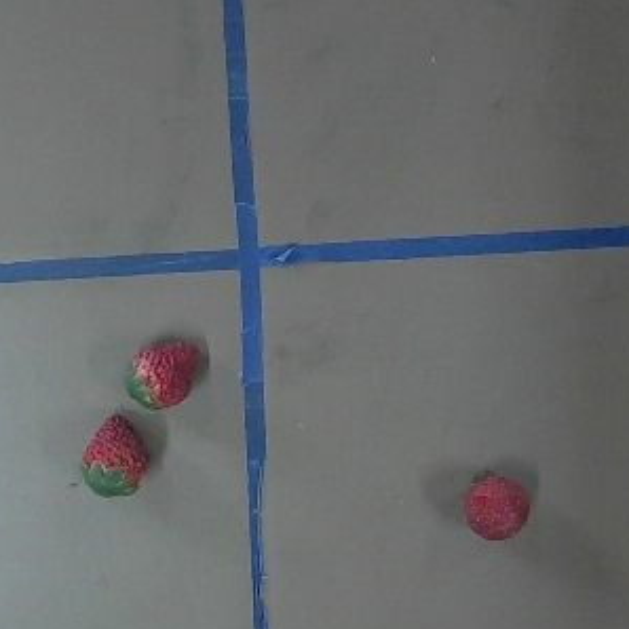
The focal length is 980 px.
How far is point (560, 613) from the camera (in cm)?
50.5
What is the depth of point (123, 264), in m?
0.480
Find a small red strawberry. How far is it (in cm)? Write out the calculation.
Position in the image: (117, 452)
Opposite edges: (99, 493), (132, 427)
Size in pixels = √((132 − 99)² + (493 − 427)²) = 74 px
True size ≈ 3.6 cm
Distance = focal length × true size / size in pixels = 980 × 3.6 / 74 = 47.7 cm
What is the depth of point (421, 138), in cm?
47.5
